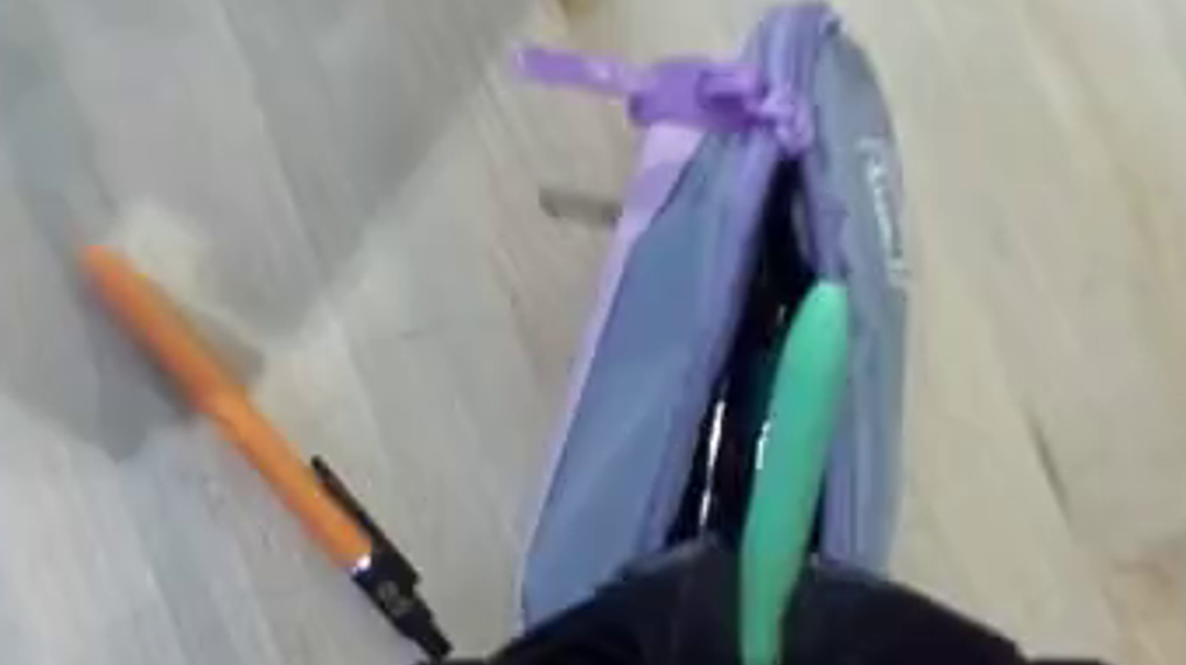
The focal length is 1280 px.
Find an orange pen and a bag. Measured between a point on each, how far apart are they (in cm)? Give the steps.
Orange pen: pixel (309, 491), depth ~ 34.5 cm
Bag: pixel (760, 215), depth ~ 28.4 cm
Gap across the image ~ 13.6 cm
Depth gap = 34.5 - 28.4 = 6.1 cm
Total distance = sqrt(gap across the image**2 + depth gap**2) = sqrt(13.6**2 + 6.1**2) = 14.9 cm
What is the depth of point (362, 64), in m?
0.370
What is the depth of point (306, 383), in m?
0.357
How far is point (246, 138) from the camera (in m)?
0.362
